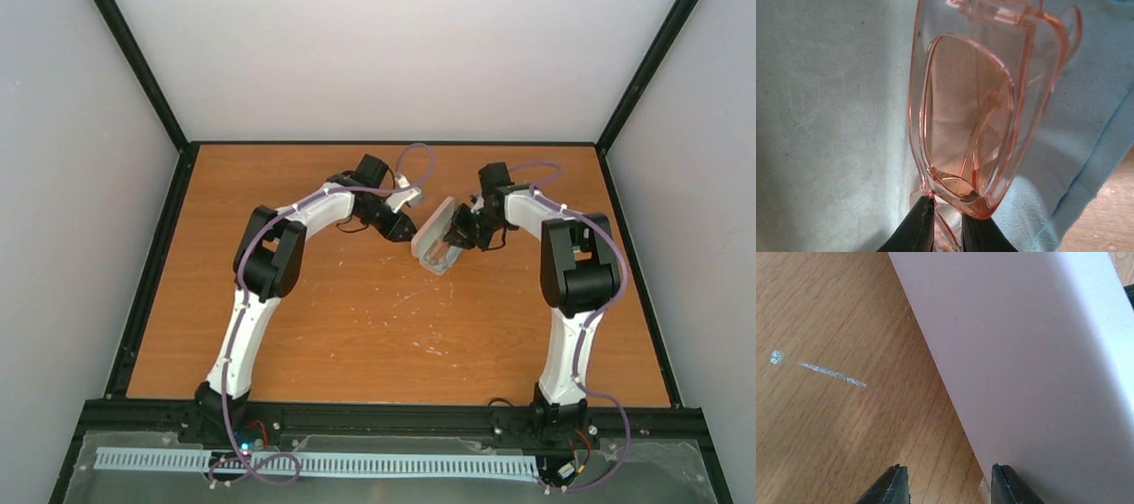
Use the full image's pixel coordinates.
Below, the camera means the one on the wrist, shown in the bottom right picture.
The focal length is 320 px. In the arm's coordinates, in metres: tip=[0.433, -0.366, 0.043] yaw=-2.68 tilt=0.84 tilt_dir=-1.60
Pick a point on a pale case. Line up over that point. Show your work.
Pale case: at (1014, 318)
Going straight down, the gripper lands at: (914, 481)
Gap right in the image: about -0.002 m
Gap up in the image: about 0.038 m
Image right, in the arm's axes = (cos(yaw), sin(yaw)) = (cos(-2.68), sin(-2.68)) = (-0.895, -0.445)
Image up, in the arm's axes = (-sin(yaw), cos(yaw)) = (0.445, -0.895)
Move = gap right * image right + gap up * image up = -0.002 * (-0.895, -0.445) + 0.038 * (0.445, -0.895) = (0.019, -0.033) m
New position = tip + move = (0.433, -0.366) + (0.019, -0.033) = (0.452, -0.399) m
Distance to move = sqrt(0.019^2 + (-0.033)^2) = 0.038 m
Lined up to begin with (within 0.02 m)? 0.038 >= 0.02, so no
